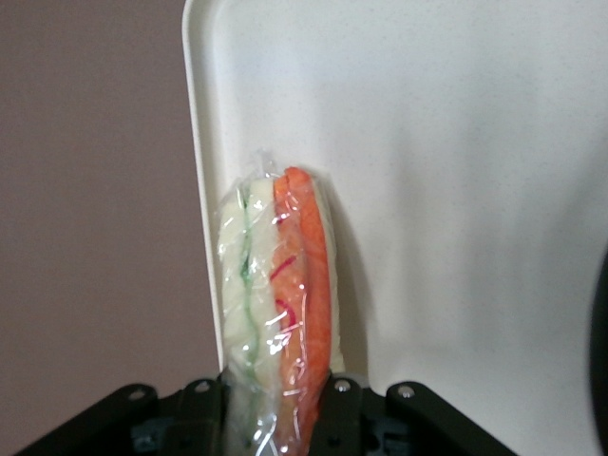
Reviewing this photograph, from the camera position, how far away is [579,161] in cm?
14.9

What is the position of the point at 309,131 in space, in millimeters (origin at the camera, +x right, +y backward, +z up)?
(0, -176, 46)

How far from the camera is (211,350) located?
0.218 m

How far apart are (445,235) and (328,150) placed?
0.067 metres

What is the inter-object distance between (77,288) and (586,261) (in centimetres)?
28.3

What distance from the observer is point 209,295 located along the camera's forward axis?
21.0 cm

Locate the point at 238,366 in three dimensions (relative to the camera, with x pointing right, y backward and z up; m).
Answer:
(-0.025, -0.131, -0.049)

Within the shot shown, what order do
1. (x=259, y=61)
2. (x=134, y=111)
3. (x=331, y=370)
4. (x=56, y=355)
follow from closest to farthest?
(x=331, y=370), (x=259, y=61), (x=134, y=111), (x=56, y=355)

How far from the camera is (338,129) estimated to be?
0.172 m

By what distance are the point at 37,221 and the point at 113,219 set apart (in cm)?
6.1

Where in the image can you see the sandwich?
[279,275]

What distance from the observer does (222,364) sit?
12.6 centimetres

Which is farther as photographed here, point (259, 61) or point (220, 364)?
point (259, 61)

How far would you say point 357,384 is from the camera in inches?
4.27

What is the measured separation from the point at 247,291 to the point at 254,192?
0.146ft

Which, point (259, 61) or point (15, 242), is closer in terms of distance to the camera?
point (259, 61)

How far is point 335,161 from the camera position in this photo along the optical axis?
6.90 inches

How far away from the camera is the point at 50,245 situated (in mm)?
235
